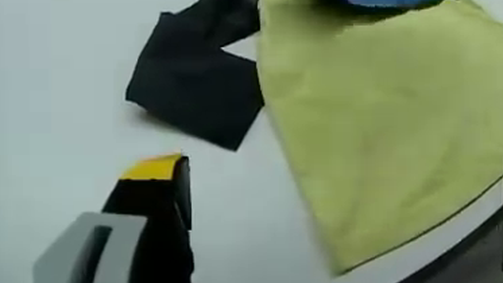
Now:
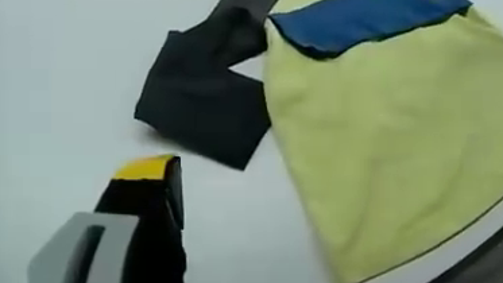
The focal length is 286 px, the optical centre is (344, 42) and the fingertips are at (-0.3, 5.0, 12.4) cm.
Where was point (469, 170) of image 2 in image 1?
[465, 150]
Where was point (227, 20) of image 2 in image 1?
[219, 2]
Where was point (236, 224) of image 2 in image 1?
[231, 207]
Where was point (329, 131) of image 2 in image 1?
[323, 112]
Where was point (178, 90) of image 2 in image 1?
[170, 72]
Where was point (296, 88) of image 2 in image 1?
[289, 69]
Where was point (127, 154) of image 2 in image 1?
[128, 149]
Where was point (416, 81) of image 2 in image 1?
[408, 62]
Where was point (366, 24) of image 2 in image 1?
[358, 6]
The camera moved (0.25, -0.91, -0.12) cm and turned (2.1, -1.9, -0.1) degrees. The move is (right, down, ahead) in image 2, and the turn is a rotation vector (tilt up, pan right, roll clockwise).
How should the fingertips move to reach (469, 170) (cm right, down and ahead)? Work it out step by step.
Same point in image 1: (465, 150)
Lens distortion: too large to triangulate
Depth by eye ≈ 21.1 cm
Right of the camera ≈ 10.8 cm
Down from the camera ≈ 11.1 cm
Offset = (right, down, depth) - fingertips = (10.8, 11.1, 21.1) - (-0.3, 5.0, 12.4) = (11.1, 6.1, 8.7) cm
If I closed now, would that point be between the fingertips? no
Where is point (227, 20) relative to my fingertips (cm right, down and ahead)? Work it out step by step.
Same point in image 1: (219, 2)
Lens distortion: too large to triangulate
Depth by eye ≈ 31.0 cm
Right of the camera ≈ -13.5 cm
Down from the camera ≈ -2.5 cm
Offset = (right, down, depth) - fingertips = (-13.5, -2.5, 31.0) - (-0.3, 5.0, 12.4) = (-13.2, -7.5, 18.6) cm
If I closed now, would that point be between the fingertips? no
